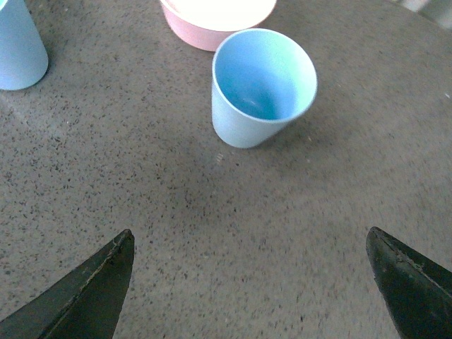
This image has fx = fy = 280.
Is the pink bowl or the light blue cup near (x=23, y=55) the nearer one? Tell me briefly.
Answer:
The light blue cup sits closer.
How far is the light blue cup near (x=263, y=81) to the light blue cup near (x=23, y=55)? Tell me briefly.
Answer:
My estimate is 19.2 cm.
